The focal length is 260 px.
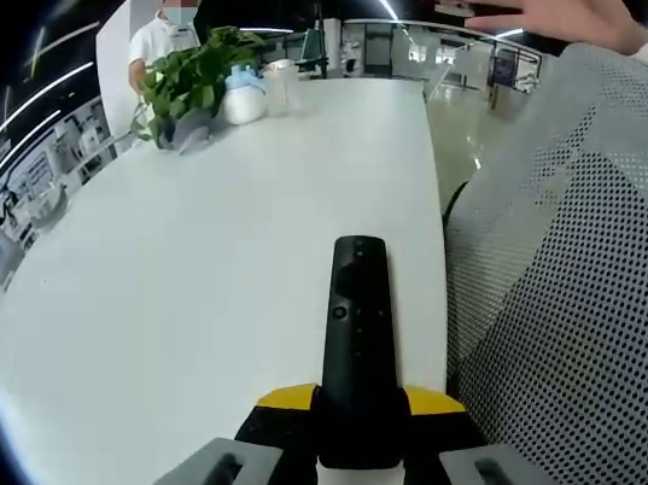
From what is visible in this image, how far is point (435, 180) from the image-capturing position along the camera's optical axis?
26.8cm

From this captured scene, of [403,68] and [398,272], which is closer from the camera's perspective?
[398,272]

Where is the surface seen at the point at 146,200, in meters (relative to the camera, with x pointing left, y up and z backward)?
(0.289, 0.069, -0.334)

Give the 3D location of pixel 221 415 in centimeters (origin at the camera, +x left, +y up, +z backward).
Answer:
(6.7, -10.2, -11.9)

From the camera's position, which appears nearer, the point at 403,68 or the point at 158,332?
the point at 158,332

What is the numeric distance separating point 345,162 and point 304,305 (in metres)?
0.213

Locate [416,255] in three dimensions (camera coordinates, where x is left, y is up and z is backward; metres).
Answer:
(-0.072, -0.010, -0.190)

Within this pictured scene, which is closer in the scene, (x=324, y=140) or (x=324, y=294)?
(x=324, y=294)

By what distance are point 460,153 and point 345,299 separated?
2200 mm

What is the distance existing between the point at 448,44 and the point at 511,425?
533.0 cm

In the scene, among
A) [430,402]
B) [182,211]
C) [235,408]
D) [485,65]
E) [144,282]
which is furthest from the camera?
[485,65]

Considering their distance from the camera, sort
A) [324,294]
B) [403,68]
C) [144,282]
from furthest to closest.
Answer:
[403,68], [144,282], [324,294]

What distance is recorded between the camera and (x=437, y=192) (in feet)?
0.818

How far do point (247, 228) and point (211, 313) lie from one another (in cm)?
9.4

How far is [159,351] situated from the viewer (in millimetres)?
153

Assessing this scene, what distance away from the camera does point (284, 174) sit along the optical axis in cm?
31.4

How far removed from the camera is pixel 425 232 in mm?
206

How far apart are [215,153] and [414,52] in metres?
5.188

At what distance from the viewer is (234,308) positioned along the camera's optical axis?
176mm

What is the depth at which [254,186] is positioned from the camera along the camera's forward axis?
0.991 ft

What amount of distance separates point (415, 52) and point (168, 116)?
510.1cm

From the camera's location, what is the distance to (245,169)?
34.5 cm

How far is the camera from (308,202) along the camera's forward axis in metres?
0.260
